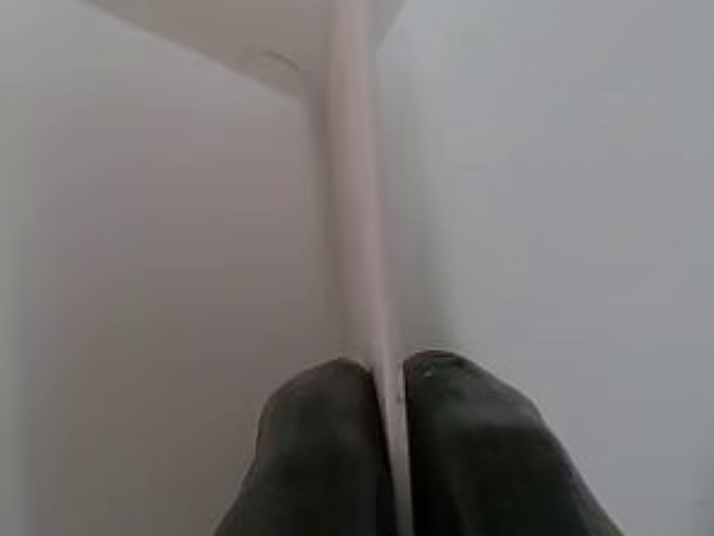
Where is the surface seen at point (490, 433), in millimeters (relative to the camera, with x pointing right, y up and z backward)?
(10, -12, -74)

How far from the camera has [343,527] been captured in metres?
0.067

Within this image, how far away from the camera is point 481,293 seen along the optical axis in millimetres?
119

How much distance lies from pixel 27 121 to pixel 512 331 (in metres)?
0.070

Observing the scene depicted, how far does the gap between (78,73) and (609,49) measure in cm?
7.3

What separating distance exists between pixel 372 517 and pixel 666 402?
0.057 m

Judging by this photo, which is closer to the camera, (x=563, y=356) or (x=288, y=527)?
(x=288, y=527)

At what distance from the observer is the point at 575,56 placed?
0.137 m

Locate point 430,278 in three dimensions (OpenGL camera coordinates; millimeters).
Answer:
(9, -1, -119)

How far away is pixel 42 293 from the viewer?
0.119 meters

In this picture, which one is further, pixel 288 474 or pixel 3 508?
pixel 3 508

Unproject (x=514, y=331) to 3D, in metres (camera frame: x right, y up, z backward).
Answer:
(0.018, -0.008, -0.117)

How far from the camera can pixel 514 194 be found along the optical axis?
126 mm

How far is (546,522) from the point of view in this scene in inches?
2.60

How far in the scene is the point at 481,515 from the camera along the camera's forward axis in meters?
0.068

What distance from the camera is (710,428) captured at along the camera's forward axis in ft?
0.370

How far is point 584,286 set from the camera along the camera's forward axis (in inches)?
4.76

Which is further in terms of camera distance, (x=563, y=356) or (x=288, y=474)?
(x=563, y=356)

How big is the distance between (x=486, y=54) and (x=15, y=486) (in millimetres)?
81

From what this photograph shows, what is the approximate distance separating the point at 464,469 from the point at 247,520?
16mm
